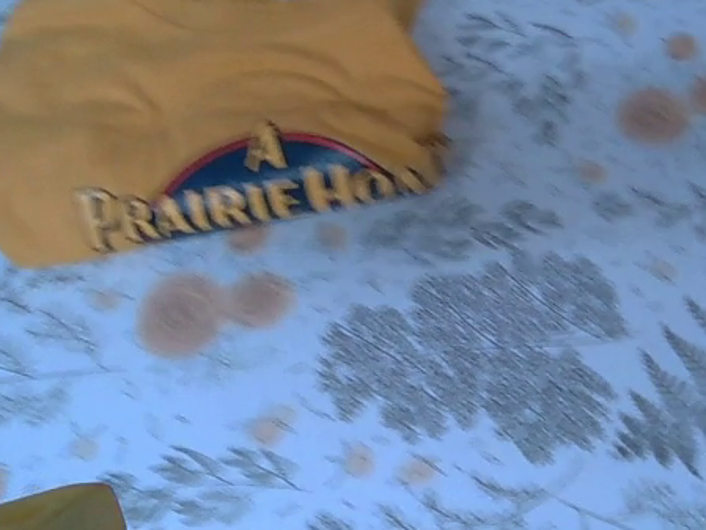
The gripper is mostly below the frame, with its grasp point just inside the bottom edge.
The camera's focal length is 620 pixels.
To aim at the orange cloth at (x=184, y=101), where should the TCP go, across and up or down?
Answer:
left by 12.0 cm; up by 2.0 cm
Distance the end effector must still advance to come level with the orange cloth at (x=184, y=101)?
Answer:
25.1 cm
